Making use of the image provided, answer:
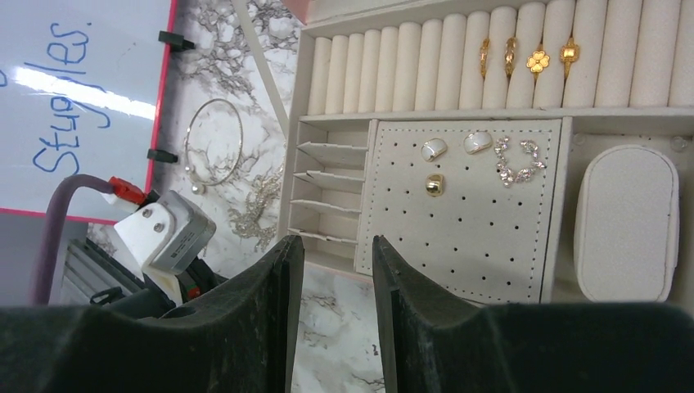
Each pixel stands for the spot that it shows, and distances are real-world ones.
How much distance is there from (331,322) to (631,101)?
276 mm

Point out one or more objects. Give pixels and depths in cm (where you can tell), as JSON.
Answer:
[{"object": "crystal earring", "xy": [523, 174], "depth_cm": 17.6}, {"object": "thin silver hoop", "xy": [214, 142]}, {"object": "gold stud", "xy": [434, 184], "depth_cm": 20.1}, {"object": "white cushion", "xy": [625, 222], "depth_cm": 14.7}]

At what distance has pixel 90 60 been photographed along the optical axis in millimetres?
433

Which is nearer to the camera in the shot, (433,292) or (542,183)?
(433,292)

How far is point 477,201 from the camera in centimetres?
18.9

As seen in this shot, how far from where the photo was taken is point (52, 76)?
42.4 cm

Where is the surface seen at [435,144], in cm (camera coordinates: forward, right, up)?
(19.9, 4.9, 3.0)

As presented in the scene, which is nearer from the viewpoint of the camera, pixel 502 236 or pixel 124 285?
pixel 502 236

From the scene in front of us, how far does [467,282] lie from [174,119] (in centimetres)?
45.3

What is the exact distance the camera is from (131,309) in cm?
25.0

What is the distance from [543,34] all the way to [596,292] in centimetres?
13.0

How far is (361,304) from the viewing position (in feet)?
1.029

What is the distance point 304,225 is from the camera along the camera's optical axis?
27.2cm

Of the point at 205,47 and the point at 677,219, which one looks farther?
the point at 205,47

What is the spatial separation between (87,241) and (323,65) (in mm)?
609

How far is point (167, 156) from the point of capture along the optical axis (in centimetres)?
46.7

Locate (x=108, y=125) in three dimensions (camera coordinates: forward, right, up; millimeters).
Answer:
(447, -306, 93)

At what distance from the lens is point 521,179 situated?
6.98 inches
